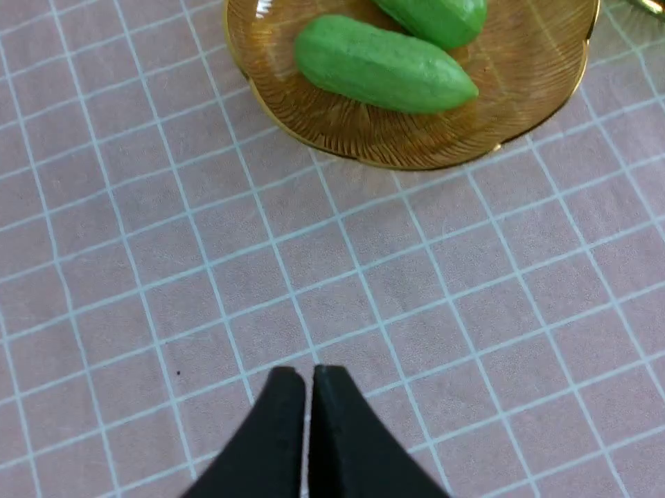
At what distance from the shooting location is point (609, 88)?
45.1 centimetres

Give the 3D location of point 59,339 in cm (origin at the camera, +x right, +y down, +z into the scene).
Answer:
(-18.1, 6.1, 40.5)

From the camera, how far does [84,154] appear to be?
0.44m

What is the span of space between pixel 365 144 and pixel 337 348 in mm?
136

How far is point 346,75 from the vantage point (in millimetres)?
399

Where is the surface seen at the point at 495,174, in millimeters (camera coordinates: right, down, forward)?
(110, -51, 434)

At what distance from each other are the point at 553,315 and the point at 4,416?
1.174ft

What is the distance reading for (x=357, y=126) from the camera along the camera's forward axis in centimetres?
42.4

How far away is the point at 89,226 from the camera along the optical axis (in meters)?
0.43

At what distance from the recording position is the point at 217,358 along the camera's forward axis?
401 millimetres

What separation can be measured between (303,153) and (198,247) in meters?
0.10

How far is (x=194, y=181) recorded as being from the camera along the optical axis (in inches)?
17.11

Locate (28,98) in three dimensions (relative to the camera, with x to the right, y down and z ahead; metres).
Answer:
(-0.225, -0.112, 0.454)

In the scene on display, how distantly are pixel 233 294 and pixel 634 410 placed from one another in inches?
10.14

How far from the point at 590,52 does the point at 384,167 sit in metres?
0.18

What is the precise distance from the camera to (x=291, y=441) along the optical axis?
88mm

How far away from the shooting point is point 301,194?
43.1 cm

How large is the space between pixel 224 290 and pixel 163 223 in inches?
2.56
